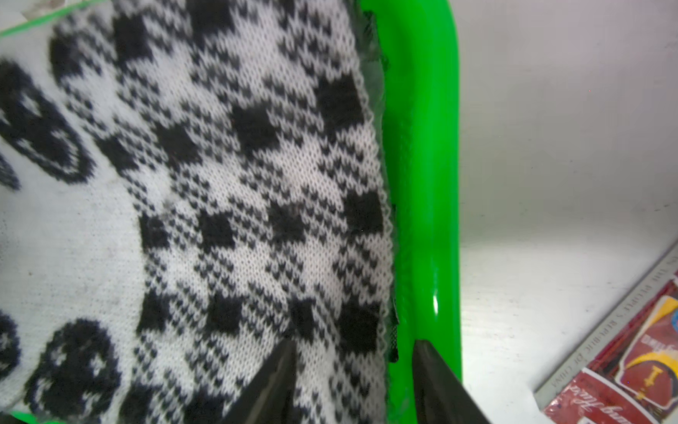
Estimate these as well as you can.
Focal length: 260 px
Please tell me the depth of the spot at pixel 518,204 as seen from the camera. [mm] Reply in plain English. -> Along the camera's viewing axis, the spot at pixel 518,204 is 175 mm out.
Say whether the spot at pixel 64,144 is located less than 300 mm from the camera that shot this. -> Yep
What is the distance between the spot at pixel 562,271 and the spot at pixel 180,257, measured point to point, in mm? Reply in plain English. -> The segment joining the spot at pixel 562,271 and the spot at pixel 180,257 has a length of 240 mm.
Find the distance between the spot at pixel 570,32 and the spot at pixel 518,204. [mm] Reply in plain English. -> In the real scene, the spot at pixel 570,32 and the spot at pixel 518,204 are separated by 109 mm, point to point.
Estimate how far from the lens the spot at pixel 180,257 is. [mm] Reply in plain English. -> From the look of it, the spot at pixel 180,257 is 149 mm from the camera.
